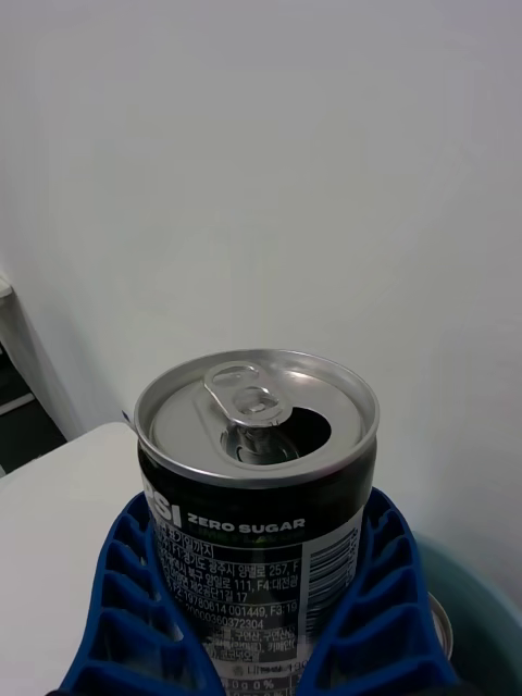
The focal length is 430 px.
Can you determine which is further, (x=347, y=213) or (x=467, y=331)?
(x=347, y=213)

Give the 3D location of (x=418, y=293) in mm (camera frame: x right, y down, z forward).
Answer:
(75, -27, 198)

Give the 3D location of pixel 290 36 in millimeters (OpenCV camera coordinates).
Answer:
(16, -145, 195)

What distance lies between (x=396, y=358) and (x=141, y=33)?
0.889ft

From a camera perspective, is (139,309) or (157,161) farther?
(139,309)

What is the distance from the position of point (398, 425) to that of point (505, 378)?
7.4cm

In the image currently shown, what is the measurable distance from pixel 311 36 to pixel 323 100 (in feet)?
0.086

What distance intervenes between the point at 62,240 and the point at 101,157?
0.273 metres

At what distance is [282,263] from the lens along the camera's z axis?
266 mm

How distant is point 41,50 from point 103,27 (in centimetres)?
16.0

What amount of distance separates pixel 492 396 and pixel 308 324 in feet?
0.376

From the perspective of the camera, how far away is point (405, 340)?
0.215 m

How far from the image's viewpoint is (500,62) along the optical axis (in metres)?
0.138

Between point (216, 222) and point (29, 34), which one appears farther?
point (29, 34)

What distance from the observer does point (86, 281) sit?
630mm

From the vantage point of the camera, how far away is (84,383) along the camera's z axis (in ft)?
3.229

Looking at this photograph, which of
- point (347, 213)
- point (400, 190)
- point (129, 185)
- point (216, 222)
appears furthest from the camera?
point (129, 185)

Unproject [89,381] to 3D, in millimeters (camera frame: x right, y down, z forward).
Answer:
(-360, 65, 922)

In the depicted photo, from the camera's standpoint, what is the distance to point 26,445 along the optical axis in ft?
7.374

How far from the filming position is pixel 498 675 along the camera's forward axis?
0.616ft

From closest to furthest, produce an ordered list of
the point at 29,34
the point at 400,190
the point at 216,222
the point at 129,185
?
the point at 400,190 → the point at 216,222 → the point at 129,185 → the point at 29,34

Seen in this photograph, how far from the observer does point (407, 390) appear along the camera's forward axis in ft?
0.747

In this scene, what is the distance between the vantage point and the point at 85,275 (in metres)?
0.625
